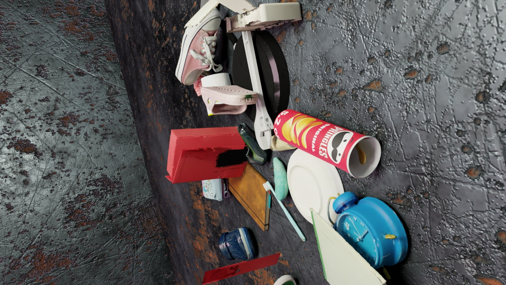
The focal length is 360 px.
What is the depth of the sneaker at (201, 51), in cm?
96.9
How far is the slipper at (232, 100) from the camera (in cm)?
85.2
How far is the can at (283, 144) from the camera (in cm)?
80.5
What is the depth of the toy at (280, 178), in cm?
86.9
